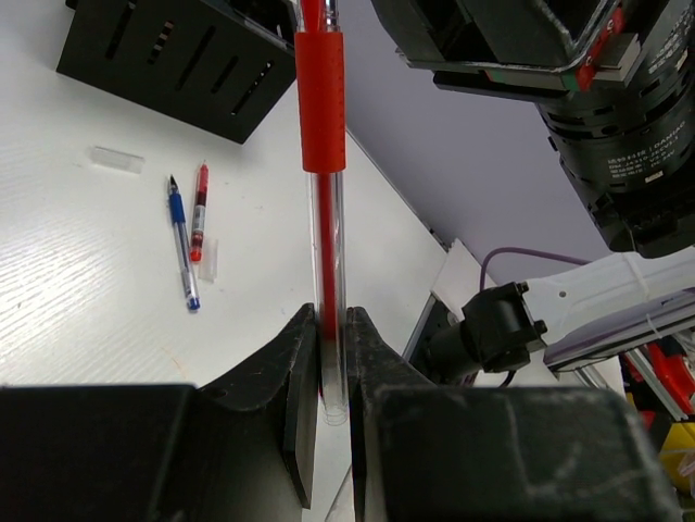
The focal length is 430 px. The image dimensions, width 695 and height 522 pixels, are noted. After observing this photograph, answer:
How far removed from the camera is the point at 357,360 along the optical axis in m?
0.093

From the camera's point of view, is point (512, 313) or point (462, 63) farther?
point (512, 313)

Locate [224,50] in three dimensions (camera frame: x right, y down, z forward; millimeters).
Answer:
(-116, -199, 388)

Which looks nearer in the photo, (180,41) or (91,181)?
(91,181)

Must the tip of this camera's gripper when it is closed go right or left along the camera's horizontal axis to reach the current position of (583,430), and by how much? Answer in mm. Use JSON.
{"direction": "right", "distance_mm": 24}

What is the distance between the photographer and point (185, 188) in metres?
0.406

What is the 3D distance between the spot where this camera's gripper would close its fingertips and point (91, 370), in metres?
0.217

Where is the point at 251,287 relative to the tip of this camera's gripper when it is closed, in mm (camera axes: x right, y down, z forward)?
(-88, 3, 253)

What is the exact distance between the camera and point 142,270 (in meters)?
0.337

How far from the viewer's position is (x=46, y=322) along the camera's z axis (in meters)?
0.274

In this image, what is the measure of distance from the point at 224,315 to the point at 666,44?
33.4cm

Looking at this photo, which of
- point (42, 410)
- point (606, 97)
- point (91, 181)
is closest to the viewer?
point (42, 410)

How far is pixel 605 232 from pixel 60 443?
264 millimetres

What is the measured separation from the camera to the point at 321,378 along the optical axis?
0.422ft

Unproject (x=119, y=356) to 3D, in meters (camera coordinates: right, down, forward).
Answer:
(-0.162, 0.062, 0.295)

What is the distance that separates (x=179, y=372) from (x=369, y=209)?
379 millimetres

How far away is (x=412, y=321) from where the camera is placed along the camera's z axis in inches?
21.93

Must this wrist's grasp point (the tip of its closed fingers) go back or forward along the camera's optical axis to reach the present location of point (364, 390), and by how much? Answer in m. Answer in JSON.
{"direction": "back", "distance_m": 0.074}

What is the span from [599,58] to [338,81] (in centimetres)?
6.9

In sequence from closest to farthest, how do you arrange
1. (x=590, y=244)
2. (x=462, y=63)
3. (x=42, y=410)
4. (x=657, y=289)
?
(x=42, y=410) → (x=462, y=63) → (x=657, y=289) → (x=590, y=244)

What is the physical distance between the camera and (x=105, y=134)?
373 millimetres

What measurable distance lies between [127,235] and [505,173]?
22.32 inches

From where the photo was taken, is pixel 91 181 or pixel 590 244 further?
pixel 590 244

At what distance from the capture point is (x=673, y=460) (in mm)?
2954

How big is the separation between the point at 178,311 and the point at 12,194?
0.460 feet

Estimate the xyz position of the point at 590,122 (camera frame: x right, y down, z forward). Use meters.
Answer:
(0.093, -0.056, 0.163)

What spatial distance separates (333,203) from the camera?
103 mm
